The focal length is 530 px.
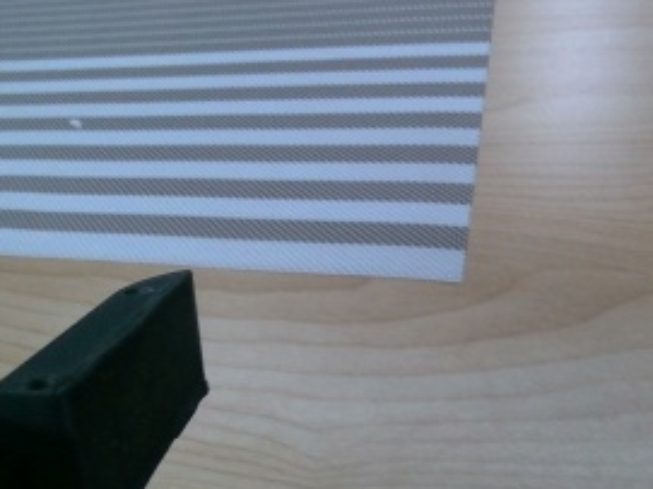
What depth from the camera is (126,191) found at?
261 millimetres

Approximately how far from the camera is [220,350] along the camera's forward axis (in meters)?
0.194

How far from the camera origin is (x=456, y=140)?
0.746 ft

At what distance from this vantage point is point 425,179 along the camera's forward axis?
0.717 feet

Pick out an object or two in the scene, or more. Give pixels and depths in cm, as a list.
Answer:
- placemat (181, 126): 28.2 cm

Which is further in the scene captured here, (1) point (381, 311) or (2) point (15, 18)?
(2) point (15, 18)

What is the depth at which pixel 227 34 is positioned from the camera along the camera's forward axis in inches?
12.94

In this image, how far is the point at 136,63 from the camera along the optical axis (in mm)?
332

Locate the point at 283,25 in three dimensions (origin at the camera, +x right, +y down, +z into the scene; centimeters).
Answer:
(-2.5, -13.1, 32.1)

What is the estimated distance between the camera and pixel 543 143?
215 millimetres

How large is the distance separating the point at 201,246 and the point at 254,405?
0.254 feet

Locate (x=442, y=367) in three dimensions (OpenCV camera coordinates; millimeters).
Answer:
(38, 40, 168)

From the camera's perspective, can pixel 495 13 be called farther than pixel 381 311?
Yes

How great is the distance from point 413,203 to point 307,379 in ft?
0.271

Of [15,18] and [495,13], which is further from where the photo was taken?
[15,18]

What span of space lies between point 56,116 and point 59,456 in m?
0.294

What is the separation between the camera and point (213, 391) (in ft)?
0.605

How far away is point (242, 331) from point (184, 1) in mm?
267
